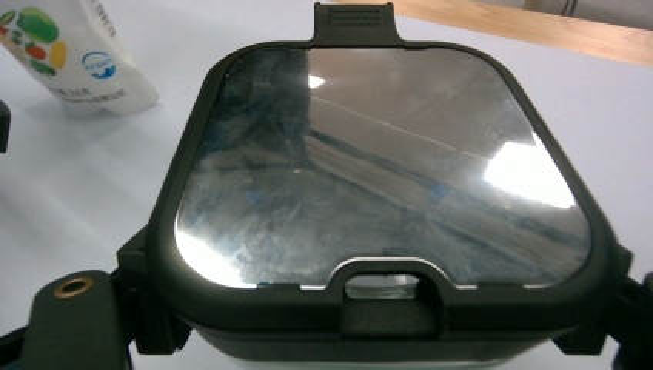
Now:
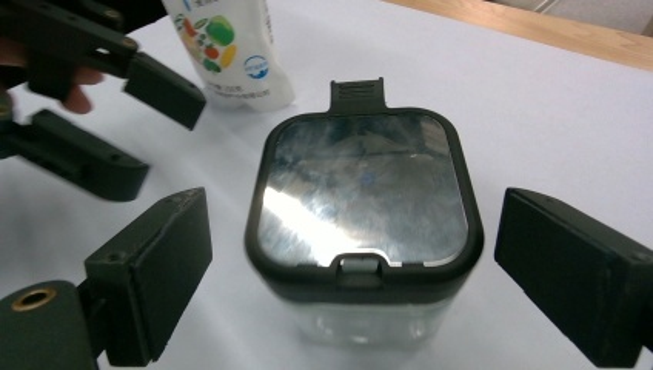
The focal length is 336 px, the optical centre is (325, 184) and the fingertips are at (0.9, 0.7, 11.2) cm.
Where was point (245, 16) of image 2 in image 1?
[64, 5]
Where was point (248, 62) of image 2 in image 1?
[86, 60]
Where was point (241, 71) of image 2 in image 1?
[81, 71]
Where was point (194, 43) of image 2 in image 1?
[11, 43]
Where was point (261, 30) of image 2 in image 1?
[89, 20]
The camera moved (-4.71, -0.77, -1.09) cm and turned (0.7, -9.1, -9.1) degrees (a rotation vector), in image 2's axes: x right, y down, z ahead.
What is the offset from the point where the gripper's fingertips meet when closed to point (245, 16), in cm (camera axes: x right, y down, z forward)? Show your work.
Match in image 1: (64, 5)
Lens distortion: small
Corrected for the turn = (64, 5) rotated by (-0.7, 9.1, 9.1) degrees = (169, -5)
Parallax in x = 169 - 245 = -76 px
Pixels from centre = 169 - 325 = -156 px
Depth = (focal length * move right - pixels from centre * move ahead) / parallax = (336 * (-4.71) - (-156) * (-1.09)) / (-76) = (-1582.56 - 170.04) / (-76) = -1752.6 / (-76) = 23.1 cm
Right of the camera = (x - centre x) * depth / focal length = (245 - 325) * 23.1 / 336 = -5.5 cm
Down from the camera = (y - centre y) * depth / focal length = (16 - 184) * 23.1 / 336 = -11.6 cm
From the fingertips = (right, down, depth) - fingertips = (-5.5, -11.6, 23.1) - (0.9, 0.7, 11.2) = (-6.4, -12.3, 11.9) cm
Between the fingers? no
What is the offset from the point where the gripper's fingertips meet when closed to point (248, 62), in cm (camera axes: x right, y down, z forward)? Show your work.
Match in image 1: (86, 60)
Lens distortion: small
Corrected for the turn = (86, 60) rotated by (-0.7, 9.1, 9.1) degrees = (179, 46)
Parallax in x = 179 - 248 = -69 px
Pixels from centre = 179 - 325 = -146 px
Depth = (focal length * move right - pixels from centre * move ahead) / parallax = (336 * (-4.71) - (-146) * (-1.09)) / (-69) = (-1582.56 - 159.14) / (-69) = -1741.7 / (-69) = 25.2 cm
Right of the camera = (x - centre x) * depth / focal length = (248 - 325) * 25.2 / 336 = -5.8 cm
Down from the camera = (y - centre y) * depth / focal length = (62 - 184) * 25.2 / 336 = -9.2 cm
From the fingertips = (right, down, depth) - fingertips = (-5.8, -9.2, 25.2) - (0.9, 0.7, 11.2) = (-6.7, -9.9, 14.0) cm
Between the fingers? no
